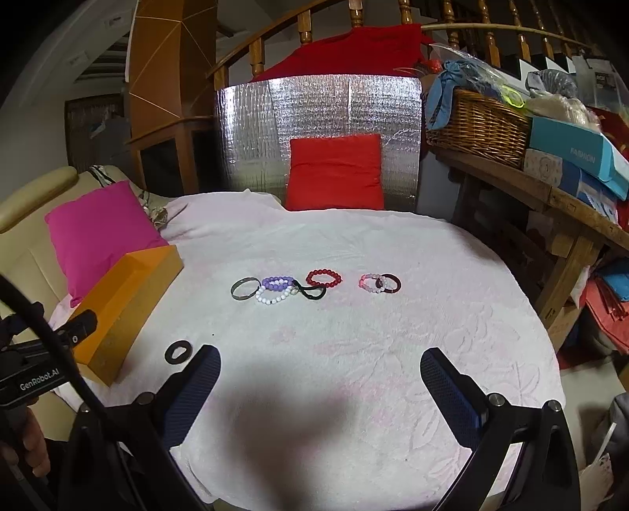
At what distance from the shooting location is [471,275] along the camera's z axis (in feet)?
1.554

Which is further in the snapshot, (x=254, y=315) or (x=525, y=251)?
(x=525, y=251)

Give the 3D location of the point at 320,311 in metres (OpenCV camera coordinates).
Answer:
(0.005, 0.059, 0.403)

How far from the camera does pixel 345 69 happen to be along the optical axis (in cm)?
78.7

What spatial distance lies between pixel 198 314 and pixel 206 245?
1.057 ft

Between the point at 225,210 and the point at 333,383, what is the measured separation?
0.705 m

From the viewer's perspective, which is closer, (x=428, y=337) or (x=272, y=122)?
(x=428, y=337)

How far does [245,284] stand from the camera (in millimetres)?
481

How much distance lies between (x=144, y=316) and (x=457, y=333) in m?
0.576

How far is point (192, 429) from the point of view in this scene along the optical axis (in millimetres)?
234

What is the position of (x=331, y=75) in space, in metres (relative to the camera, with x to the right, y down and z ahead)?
(0.059, -0.907, 0.810)

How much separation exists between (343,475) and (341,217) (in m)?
0.701

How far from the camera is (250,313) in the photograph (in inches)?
16.08

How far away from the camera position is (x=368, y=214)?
2.617 ft

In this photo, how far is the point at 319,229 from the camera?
0.696 m

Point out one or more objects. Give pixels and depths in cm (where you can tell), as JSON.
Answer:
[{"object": "flat black ring", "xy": [178, 350]}, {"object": "wicker basket", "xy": [479, 126], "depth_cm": 51.0}, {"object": "open orange box", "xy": [126, 299]}, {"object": "red bead bracelet", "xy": [323, 278]}, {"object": "metal bangle", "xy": [244, 288]}]

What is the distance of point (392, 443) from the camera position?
220 mm

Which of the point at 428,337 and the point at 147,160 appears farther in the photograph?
the point at 147,160
